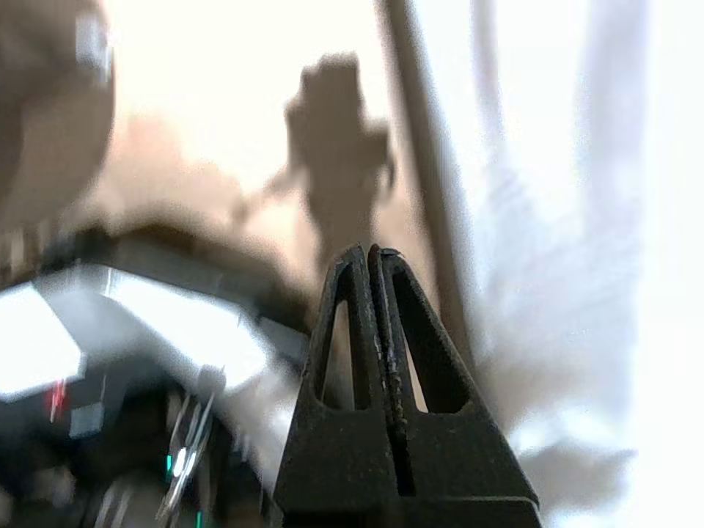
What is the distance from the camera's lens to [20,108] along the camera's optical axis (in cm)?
60.1

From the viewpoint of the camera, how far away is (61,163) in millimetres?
631

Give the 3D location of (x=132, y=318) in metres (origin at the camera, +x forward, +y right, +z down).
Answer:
(0.471, -0.228, 0.057)

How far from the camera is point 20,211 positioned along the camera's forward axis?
0.650 m

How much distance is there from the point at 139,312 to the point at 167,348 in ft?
0.162

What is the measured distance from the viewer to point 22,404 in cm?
49.8

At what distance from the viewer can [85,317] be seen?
0.466m

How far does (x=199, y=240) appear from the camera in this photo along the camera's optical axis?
68.6 cm

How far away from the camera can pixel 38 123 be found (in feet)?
2.001

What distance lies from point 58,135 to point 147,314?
334 millimetres

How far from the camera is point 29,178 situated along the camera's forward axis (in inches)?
25.02

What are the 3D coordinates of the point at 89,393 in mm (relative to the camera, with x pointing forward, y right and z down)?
(502, -294, 145)

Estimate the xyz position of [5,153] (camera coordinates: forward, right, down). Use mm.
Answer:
(621, -487, -155)

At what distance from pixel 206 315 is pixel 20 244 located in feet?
1.317

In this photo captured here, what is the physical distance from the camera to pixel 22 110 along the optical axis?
1.975ft
